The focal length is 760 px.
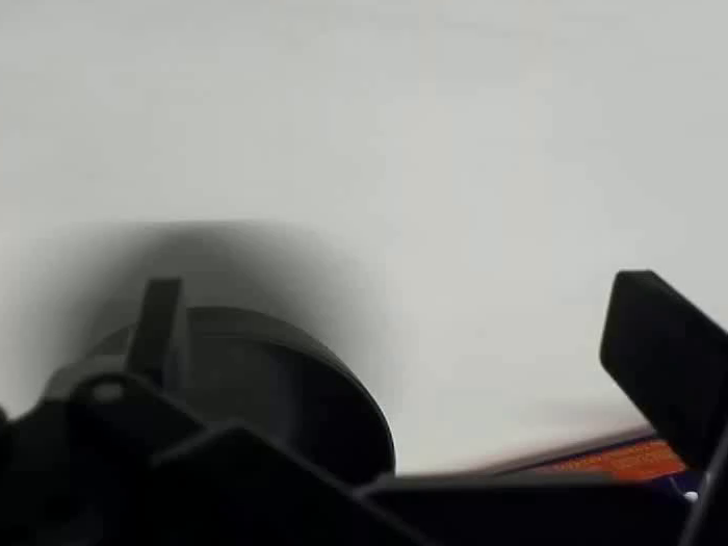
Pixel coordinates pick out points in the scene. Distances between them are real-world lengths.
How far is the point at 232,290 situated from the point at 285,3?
0.459ft

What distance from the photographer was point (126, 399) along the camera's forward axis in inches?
4.13

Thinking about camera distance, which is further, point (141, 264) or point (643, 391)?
point (141, 264)

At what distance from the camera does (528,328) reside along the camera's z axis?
0.418m

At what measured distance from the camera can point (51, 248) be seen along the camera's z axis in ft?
1.173

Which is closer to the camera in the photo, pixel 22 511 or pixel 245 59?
pixel 22 511

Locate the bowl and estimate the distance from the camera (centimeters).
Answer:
(296,395), 40.0 centimeters

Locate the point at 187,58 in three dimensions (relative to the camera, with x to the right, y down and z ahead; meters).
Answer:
(-0.079, -0.096, 0.337)

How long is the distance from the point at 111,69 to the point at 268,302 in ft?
0.446

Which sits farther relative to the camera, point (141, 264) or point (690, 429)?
point (141, 264)

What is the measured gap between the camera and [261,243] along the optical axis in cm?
37.6

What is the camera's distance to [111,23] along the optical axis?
1.071 feet

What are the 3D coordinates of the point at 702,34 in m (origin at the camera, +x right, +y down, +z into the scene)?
(0.155, -0.110, 0.371)

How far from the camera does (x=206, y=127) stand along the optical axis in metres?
0.350

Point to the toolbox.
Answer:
(645,458)

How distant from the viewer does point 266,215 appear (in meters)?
0.371

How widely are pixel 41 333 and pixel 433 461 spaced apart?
22.8 centimetres

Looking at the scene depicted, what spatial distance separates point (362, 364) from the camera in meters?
0.413

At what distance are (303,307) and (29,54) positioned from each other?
17.6 centimetres
